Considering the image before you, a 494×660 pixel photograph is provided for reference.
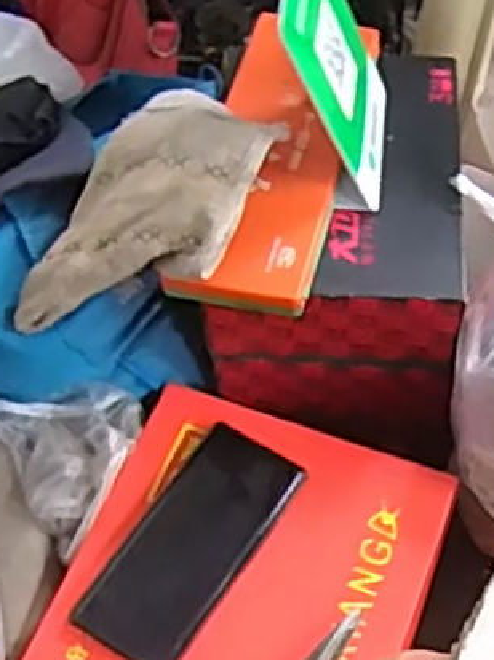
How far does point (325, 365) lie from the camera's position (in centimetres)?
70.0

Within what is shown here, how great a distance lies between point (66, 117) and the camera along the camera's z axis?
2.370 ft

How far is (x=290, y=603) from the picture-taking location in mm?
639

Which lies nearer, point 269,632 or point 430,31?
point 269,632

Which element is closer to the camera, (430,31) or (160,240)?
(160,240)

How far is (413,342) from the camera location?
2.190ft

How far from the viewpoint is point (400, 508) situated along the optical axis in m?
0.667

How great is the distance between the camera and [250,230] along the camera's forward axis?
2.048 ft

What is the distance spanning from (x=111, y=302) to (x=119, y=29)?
308mm

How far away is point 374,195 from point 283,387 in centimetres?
15.7

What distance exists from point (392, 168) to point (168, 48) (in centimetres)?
27.3

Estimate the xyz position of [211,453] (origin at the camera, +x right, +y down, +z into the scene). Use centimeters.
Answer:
(-2.2, 8.2, 69.3)

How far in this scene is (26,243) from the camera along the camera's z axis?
675 millimetres

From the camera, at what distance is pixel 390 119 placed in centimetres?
70.5

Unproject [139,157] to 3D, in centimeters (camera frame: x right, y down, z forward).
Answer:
(-6.3, -10.3, 63.6)

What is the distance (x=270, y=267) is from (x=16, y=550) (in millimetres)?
243

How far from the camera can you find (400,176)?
683mm

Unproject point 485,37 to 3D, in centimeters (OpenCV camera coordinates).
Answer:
(17.7, -21.6, 75.5)

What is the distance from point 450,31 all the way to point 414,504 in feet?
1.159

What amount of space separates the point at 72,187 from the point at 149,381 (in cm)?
14.7
